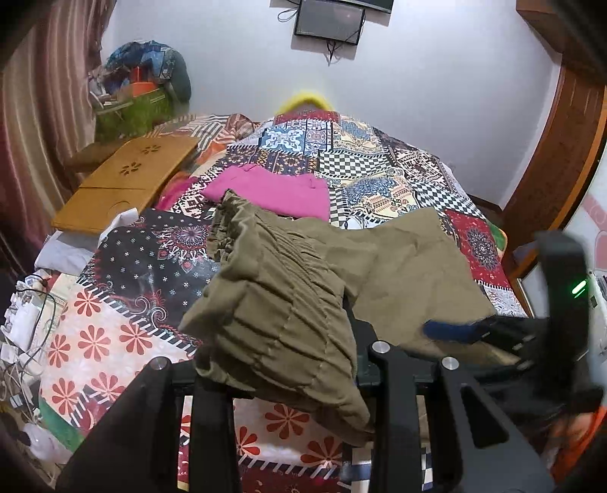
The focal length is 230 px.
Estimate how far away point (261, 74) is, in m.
1.230
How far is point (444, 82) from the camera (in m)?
1.137
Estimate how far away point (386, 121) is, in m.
1.432
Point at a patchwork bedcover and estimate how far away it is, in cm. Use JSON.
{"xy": [129, 300], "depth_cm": 20.2}
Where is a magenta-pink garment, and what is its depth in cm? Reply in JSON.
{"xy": [302, 195], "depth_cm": 46.1}
